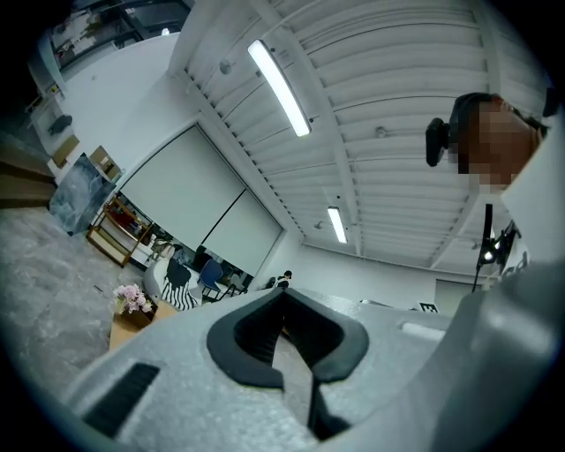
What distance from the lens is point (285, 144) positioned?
2.017 m

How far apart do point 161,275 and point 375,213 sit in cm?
359.0

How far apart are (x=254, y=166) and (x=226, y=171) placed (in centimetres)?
62.7

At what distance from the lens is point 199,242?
2344 mm

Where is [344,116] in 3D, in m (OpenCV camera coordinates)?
(0.745, -1.266, 1.270)

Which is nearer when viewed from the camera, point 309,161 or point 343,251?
point 309,161

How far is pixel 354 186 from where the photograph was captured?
2.012 m

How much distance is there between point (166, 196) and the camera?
72.27 inches

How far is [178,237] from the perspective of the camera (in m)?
2.047

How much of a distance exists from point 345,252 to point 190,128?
4.768 meters

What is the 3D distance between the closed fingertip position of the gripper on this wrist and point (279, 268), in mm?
4001

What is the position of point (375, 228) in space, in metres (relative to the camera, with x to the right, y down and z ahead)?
(1.950, 0.123, 2.469)

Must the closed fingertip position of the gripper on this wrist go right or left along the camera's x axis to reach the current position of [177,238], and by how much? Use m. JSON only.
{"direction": "left", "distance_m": 1.892}

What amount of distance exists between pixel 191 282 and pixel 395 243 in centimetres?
414.9

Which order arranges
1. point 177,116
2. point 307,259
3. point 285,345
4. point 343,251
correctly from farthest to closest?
point 307,259
point 343,251
point 285,345
point 177,116

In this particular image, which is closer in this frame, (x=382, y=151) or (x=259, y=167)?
(x=382, y=151)

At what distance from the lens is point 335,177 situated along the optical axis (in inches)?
81.96

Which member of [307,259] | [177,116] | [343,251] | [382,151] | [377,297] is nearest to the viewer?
[382,151]

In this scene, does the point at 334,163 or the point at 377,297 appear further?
the point at 377,297

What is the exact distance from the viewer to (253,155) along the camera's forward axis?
2580 mm

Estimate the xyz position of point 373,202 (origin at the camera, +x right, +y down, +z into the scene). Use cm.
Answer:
(157.3, -34.1, 203.0)

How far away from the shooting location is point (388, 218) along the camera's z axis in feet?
6.856

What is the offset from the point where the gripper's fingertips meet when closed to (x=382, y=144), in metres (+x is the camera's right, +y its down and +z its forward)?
(1.222, -1.014, 1.164)

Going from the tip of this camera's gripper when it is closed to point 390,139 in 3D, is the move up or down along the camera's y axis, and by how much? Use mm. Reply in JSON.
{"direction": "up", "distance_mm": 1033}

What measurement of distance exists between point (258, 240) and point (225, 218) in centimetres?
108.6

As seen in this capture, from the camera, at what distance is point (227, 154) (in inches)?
96.19

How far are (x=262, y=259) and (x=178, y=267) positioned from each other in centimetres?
217.7
